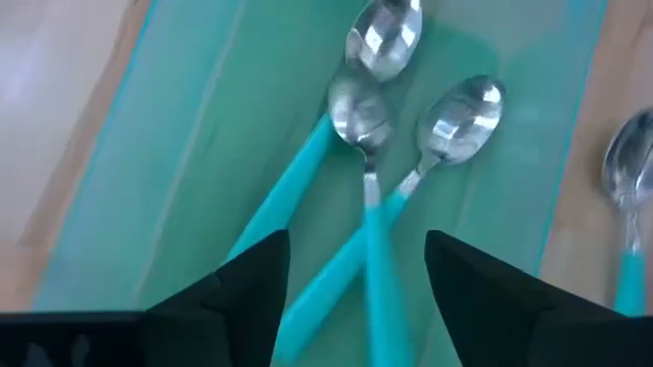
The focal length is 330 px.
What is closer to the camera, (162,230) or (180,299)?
(180,299)

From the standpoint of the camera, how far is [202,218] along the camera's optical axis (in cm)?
19.2

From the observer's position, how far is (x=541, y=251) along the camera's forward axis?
0.202 metres

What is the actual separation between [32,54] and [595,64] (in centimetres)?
35.2

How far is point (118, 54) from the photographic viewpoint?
0.198m

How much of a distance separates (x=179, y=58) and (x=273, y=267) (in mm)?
168

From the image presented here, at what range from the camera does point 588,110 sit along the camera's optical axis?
0.213 m

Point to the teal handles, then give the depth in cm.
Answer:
(377,275), 18.3 cm

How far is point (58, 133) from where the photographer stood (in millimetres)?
191

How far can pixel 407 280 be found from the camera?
19.6 cm

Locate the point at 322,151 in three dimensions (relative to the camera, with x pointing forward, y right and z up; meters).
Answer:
(0.192, -0.002, 0.018)

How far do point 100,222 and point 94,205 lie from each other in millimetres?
10

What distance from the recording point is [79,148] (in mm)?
191

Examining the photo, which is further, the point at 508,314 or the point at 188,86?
the point at 188,86

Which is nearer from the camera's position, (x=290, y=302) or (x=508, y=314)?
(x=508, y=314)

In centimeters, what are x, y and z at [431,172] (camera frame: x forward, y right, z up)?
(20.3, 6.5, 0.7)

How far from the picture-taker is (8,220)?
0.608 feet

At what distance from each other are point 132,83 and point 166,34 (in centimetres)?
3.6
